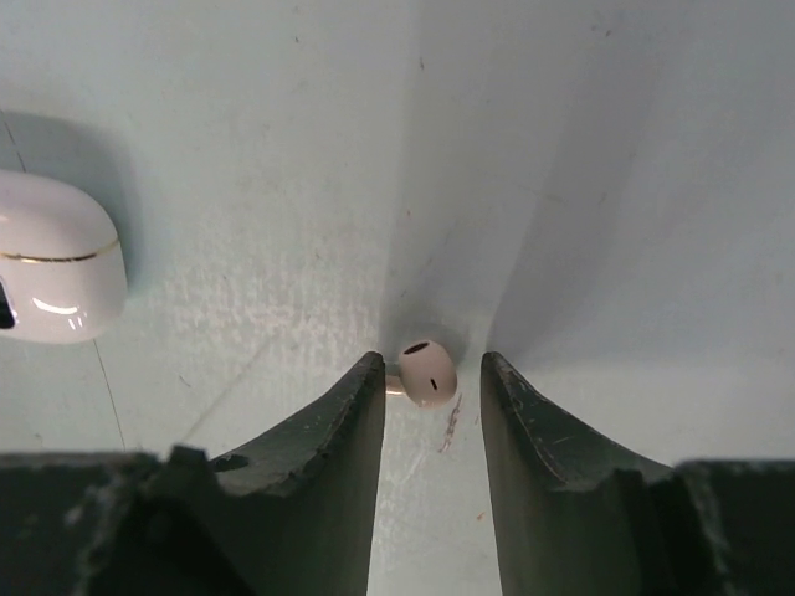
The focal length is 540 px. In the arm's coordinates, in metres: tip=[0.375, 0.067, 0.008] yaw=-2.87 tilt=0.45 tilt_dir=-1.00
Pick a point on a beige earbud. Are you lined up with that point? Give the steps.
Beige earbud: at (426, 381)
Spot straight below the gripper: (430, 362)
Gap right in the picture ≈ 0.000 m
Gap up in the picture ≈ -0.003 m
Picture right, in the arm's axes = (cos(yaw), sin(yaw)) = (cos(-2.87), sin(-2.87)) = (-0.963, -0.268)
Picture up, in the arm's axes = (-sin(yaw), cos(yaw)) = (0.268, -0.963)
Move = gap right * picture right + gap up * picture up = 0.000 * (-0.963, -0.268) + (-0.003) * (0.268, -0.963) = (-0.001, 0.003) m
Goal = tip + move = (0.375, 0.067) + (-0.001, 0.003) = (0.374, 0.070) m
Length of the move = sqrt((-0.001)^2 + 0.003^2) = 0.003 m
Lined up (within 0.02 m)? 0.003 < 0.02, so yes
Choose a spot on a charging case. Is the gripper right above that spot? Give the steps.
Charging case: at (9, 236)
Spot straight below the gripper: (430, 362)
Gap right in the picture ≈ -0.095 m
Gap up in the picture ≈ 0.041 m
Picture right, in the arm's axes = (cos(yaw), sin(yaw)) = (cos(-2.87), sin(-2.87)) = (-0.963, -0.268)
Picture up, in the arm's axes = (-sin(yaw), cos(yaw)) = (0.268, -0.963)
Move = gap right * picture right + gap up * picture up = -0.095 * (-0.963, -0.268) + 0.041 * (0.268, -0.963) = (0.102, -0.014) m
Goal = tip + move = (0.375, 0.067) + (0.102, -0.014) = (0.477, 0.053) m
Length of the move = sqrt(0.102^2 + (-0.014)^2) = 0.103 m
Lined up (within 0.02 m)? 0.103 >= 0.02, so no
